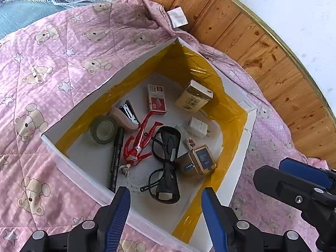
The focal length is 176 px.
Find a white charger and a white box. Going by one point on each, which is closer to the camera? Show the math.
White charger: at (198, 127), depth ≈ 37.0 cm
White box: at (79, 156), depth ≈ 25.9 cm
Comparison: 25.9 < 37.0
Closer to the camera: white box
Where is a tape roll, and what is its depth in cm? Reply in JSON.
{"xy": [104, 130], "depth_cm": 28.1}
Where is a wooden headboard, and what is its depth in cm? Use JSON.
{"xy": [266, 48], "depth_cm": 40.5}
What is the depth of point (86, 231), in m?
0.07
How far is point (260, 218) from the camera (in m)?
0.38
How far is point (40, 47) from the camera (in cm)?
28.1
